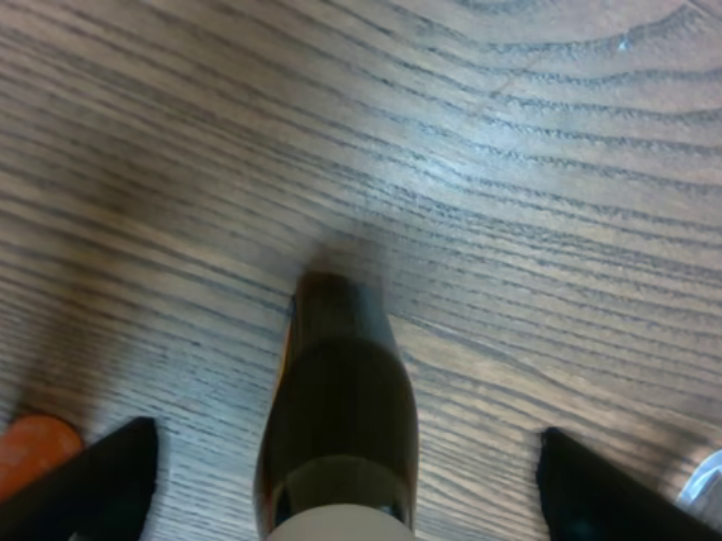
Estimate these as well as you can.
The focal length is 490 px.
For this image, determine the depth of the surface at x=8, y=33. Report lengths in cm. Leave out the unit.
13.3
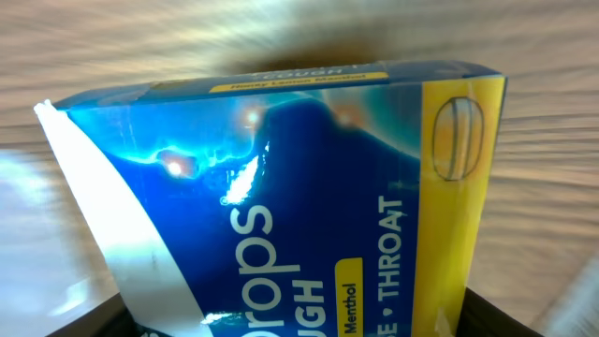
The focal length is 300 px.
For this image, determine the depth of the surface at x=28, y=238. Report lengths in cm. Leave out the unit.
16.6
